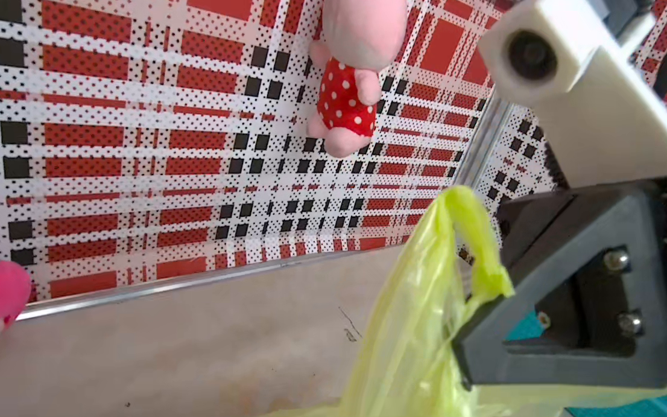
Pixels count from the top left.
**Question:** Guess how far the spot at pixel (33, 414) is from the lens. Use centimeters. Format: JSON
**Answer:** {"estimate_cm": 34.4}

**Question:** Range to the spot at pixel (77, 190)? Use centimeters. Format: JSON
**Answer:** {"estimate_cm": 44.8}

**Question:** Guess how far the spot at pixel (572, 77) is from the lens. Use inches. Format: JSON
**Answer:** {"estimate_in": 5.6}

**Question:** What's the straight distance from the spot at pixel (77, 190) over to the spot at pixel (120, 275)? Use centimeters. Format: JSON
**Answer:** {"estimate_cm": 12.6}

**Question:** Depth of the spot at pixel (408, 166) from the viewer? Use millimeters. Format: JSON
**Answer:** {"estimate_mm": 765}

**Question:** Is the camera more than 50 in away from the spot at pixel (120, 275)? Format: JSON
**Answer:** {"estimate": false}

